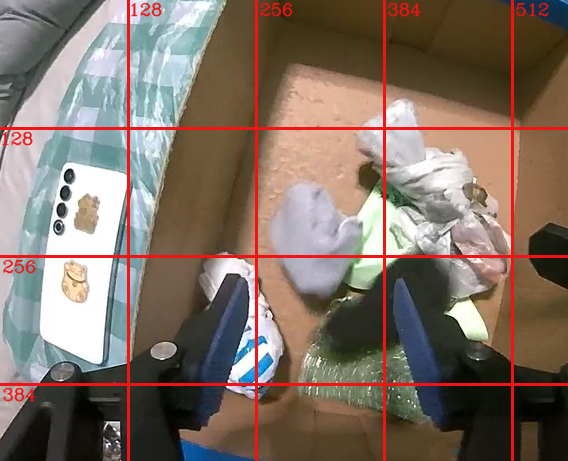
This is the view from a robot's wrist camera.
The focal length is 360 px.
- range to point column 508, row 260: 0.217 meters
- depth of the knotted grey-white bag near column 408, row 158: 0.207 meters
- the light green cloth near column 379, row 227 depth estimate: 0.240 meters
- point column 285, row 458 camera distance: 0.166 meters
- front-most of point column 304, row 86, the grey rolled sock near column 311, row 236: the grey rolled sock near column 311, row 236
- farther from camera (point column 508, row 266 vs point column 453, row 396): point column 508, row 266
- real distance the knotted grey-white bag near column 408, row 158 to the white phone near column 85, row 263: 0.255 meters
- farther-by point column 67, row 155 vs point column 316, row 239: 0.065 meters
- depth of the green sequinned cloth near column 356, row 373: 0.231 meters
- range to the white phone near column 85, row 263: 0.259 meters
